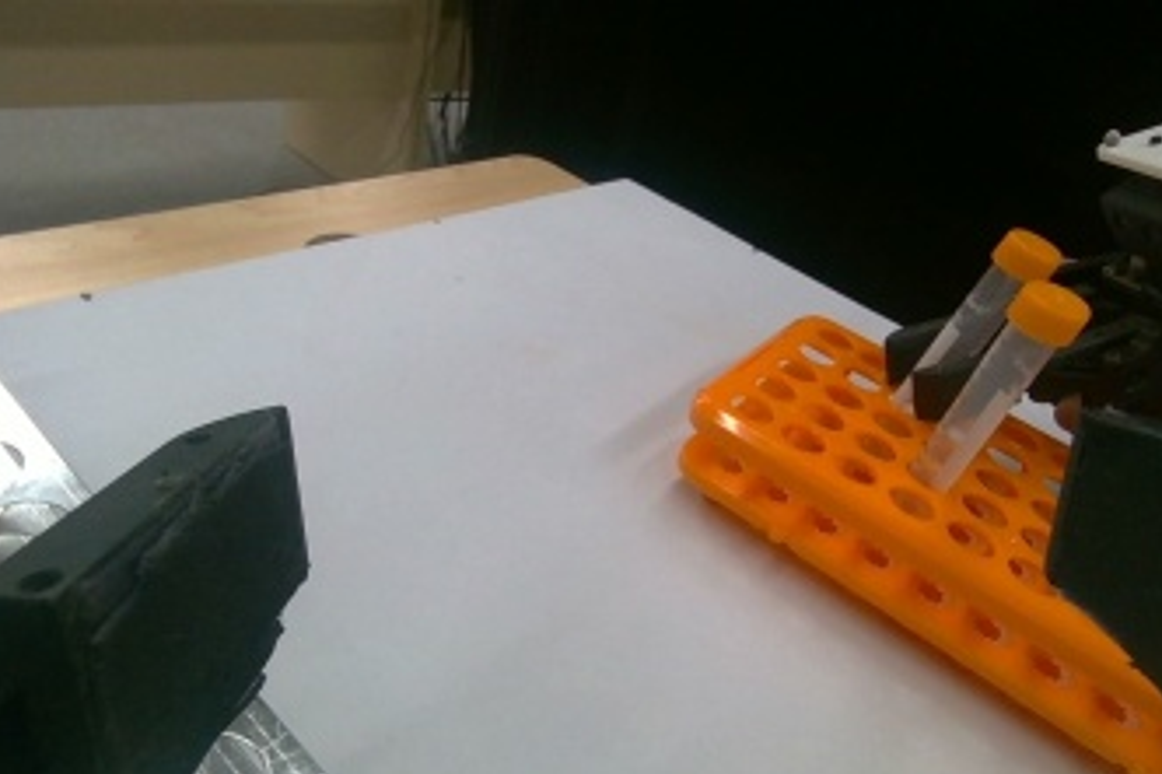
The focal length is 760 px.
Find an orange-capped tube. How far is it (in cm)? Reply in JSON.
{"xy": [1051, 309], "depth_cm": 22.9}
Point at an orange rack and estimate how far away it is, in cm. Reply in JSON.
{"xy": [803, 446], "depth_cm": 29.8}
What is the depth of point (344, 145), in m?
1.973
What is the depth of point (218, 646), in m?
0.072
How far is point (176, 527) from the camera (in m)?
0.066
